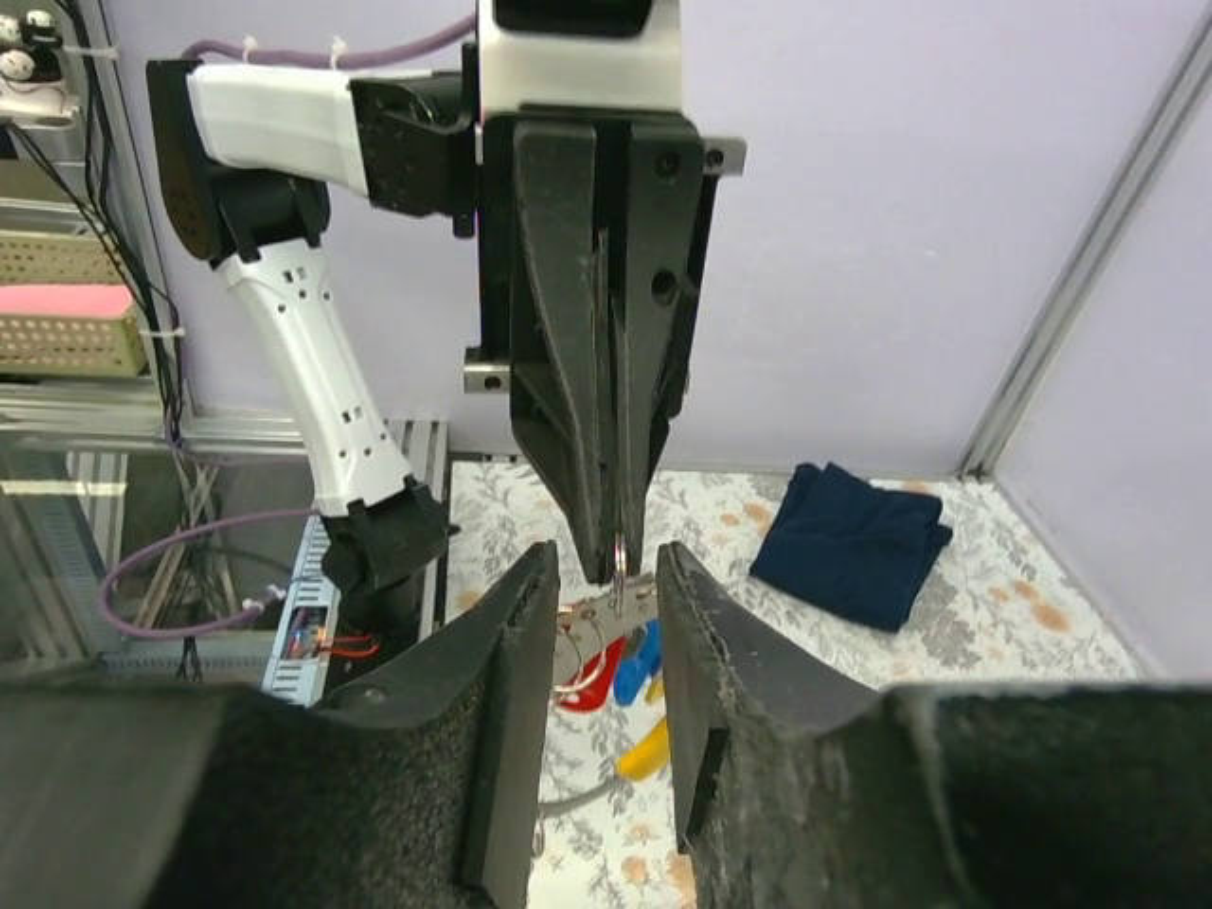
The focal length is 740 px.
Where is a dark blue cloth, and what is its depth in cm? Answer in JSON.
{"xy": [853, 548], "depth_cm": 77.9}
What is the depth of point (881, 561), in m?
0.771
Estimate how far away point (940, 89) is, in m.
0.735
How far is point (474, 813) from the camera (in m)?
0.061
